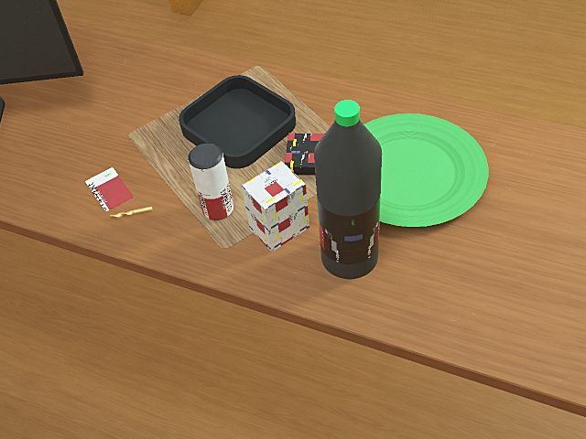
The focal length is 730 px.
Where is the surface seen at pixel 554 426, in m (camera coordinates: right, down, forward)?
(0.637, 0.505, 1.801)

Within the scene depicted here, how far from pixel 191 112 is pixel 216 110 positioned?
48 millimetres

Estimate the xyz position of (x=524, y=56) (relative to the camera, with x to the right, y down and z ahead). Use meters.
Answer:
(0.824, -0.583, 2.633)

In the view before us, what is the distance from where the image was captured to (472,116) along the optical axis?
129.8 centimetres

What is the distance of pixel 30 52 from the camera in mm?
1235

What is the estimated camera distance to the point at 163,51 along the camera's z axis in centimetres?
147.4

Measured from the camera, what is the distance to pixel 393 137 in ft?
4.17

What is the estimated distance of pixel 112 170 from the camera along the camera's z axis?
4.198 feet

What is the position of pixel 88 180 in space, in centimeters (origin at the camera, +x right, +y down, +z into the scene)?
(-35.9, -6.8, 126.9)

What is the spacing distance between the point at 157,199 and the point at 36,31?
34.4 centimetres

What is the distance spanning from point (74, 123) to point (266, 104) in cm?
36.4

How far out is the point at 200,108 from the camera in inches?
52.94

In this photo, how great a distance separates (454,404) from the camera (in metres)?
1.85

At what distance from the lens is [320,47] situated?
2.75 meters

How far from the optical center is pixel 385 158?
4.086ft
